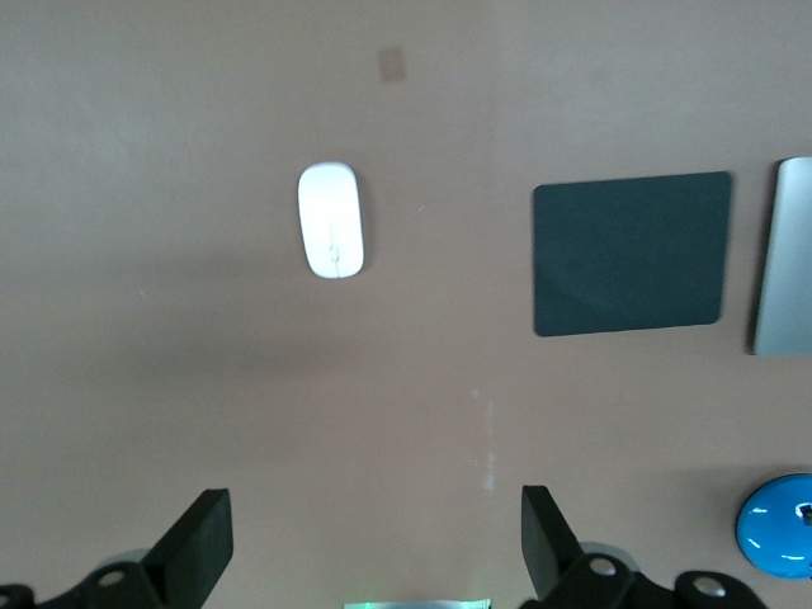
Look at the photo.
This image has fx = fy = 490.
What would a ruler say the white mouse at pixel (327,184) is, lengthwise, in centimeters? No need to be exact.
12 cm
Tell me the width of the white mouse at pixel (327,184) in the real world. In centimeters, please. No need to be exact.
6 cm
